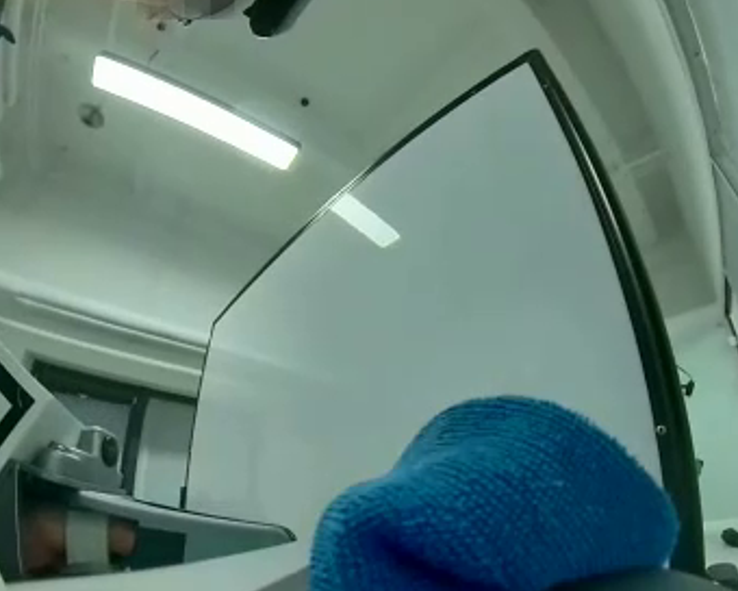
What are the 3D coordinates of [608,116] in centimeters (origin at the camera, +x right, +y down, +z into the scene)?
(140.7, -119.1, 161.7)

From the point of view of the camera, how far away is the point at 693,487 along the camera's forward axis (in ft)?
0.342

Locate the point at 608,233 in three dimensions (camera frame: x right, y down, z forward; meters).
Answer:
(0.172, -0.052, 0.202)

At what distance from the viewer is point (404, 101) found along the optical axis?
72.24 inches

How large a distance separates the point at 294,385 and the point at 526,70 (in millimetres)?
533

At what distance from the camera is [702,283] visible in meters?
1.806

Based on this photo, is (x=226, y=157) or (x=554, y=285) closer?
(x=554, y=285)

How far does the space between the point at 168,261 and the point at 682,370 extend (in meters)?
3.968

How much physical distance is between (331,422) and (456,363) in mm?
193

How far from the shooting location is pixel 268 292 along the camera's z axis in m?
0.710

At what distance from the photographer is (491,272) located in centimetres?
28.1

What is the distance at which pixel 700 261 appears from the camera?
6.087ft

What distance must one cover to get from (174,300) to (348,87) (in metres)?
1.773

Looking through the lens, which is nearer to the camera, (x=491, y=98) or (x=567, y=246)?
(x=567, y=246)

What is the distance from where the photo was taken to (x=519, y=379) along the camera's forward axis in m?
0.221

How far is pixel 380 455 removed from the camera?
302 mm

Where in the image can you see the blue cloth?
[469,537]

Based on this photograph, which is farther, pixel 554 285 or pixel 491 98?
pixel 491 98
